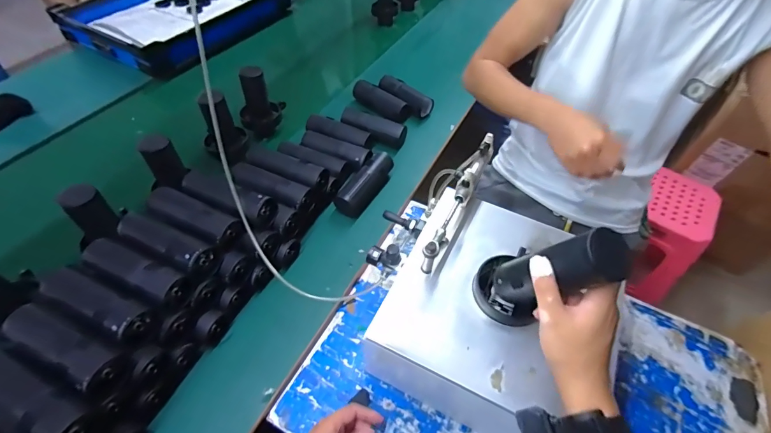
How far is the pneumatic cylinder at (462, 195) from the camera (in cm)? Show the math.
Endpoints: (492, 133), (421, 271)
Real size: about 23.6 cm
Apparent size = sqrt((492 - 421)^2 + (271 - 133)^2) = 155 px
Focal length: about 370 px
Depth = focal length * real size / apparent size = 370 * 23.6 / 155 = 56.3 cm
